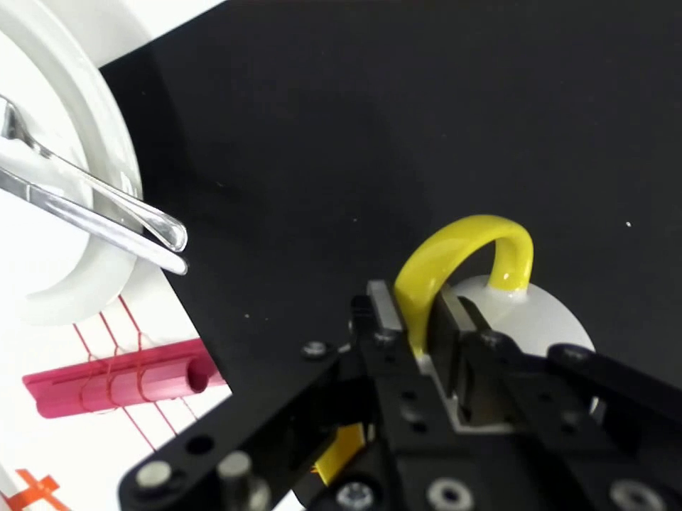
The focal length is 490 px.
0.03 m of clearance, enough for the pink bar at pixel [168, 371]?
no

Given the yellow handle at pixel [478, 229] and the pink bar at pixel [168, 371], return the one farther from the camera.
the pink bar

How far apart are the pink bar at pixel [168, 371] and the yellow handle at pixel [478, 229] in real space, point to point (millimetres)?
257 mm

